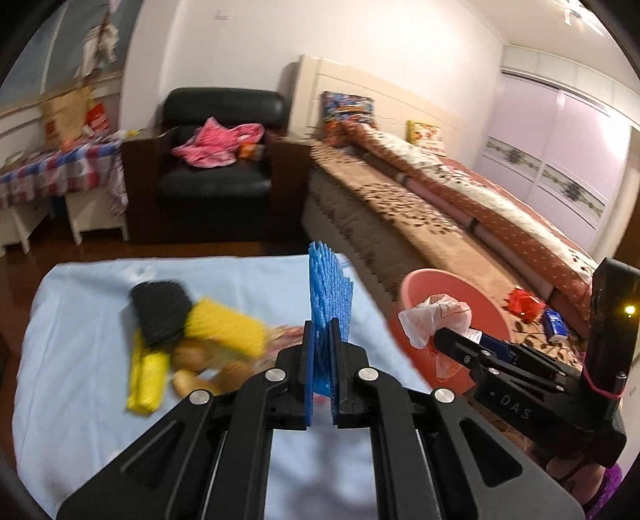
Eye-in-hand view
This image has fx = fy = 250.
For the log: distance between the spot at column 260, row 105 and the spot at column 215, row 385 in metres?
1.57
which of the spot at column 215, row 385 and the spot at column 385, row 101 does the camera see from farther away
spot at column 385, row 101
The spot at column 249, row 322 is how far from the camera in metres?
0.25
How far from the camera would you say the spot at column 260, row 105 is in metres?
1.28
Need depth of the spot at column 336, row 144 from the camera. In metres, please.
1.35
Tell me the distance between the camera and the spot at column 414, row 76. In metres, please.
1.53
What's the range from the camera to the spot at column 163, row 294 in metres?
0.23
